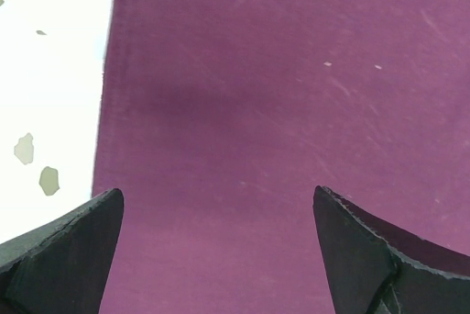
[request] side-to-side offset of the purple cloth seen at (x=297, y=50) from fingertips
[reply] 0.039m to the right
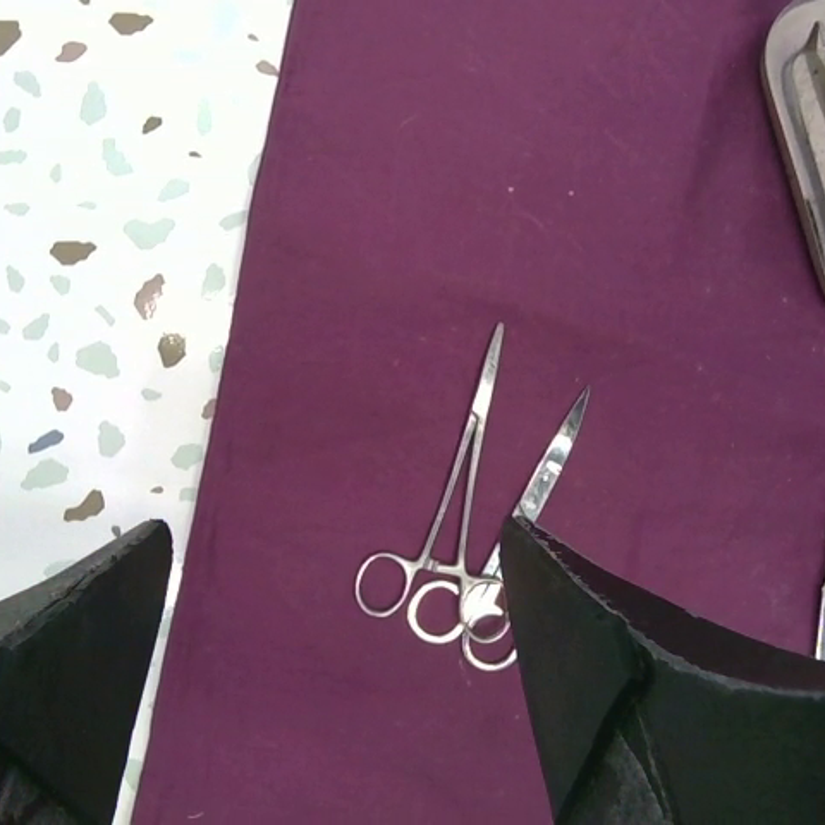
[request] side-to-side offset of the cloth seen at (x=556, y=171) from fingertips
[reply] 0.094m to the right
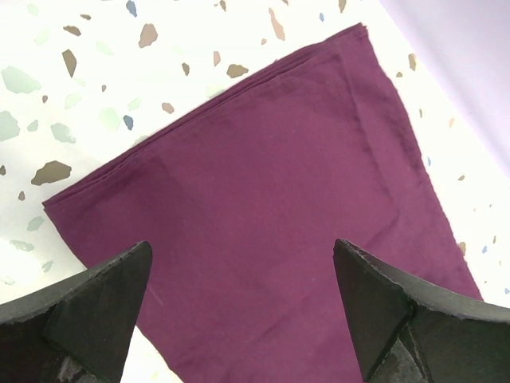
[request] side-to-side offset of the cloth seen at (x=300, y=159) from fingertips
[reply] 0.047m to the right
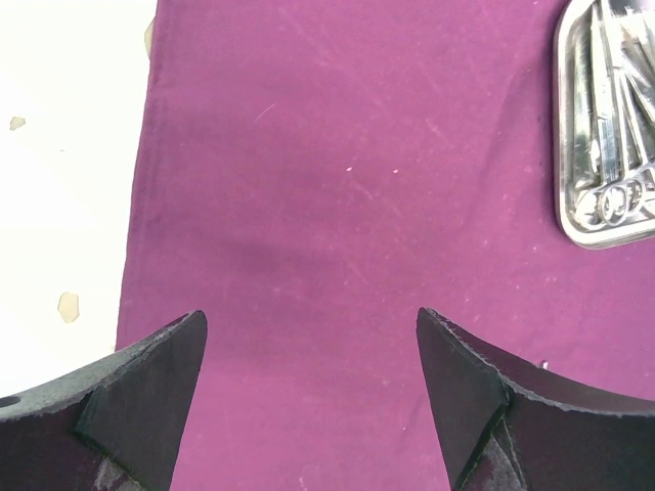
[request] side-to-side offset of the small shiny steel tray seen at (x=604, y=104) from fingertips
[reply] 0.179m to the right
